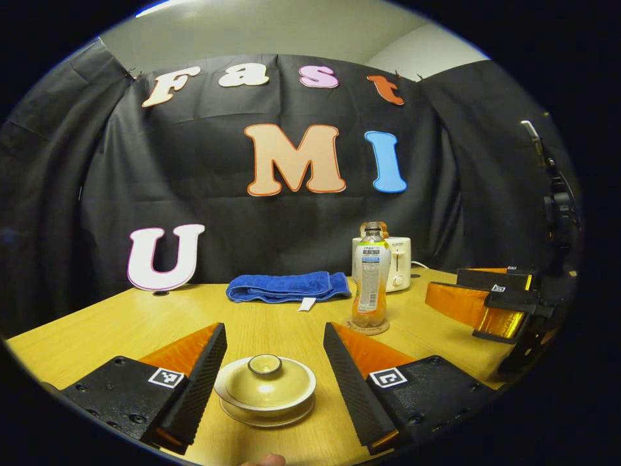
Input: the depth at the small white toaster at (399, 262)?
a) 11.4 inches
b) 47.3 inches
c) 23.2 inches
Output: c) 23.2 inches
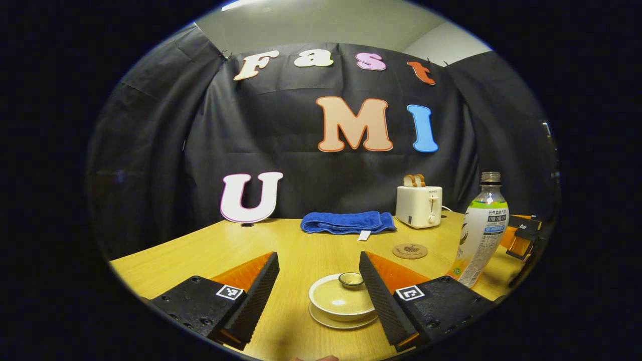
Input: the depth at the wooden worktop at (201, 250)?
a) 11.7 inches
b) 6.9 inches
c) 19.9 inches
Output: a) 11.7 inches
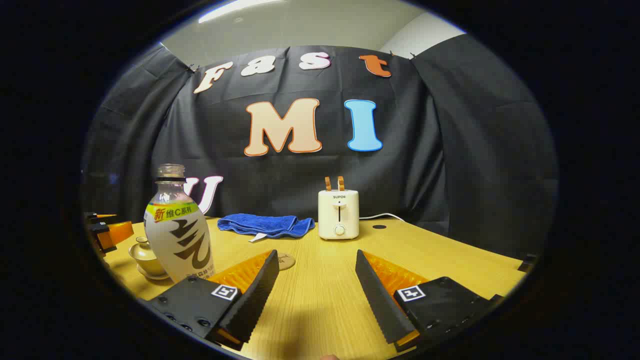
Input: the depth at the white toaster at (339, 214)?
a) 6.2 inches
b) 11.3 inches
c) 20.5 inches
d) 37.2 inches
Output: c) 20.5 inches
